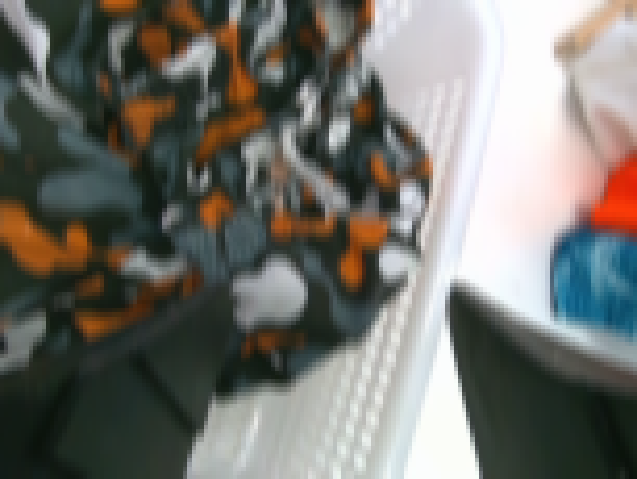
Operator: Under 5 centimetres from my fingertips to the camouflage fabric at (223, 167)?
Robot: No
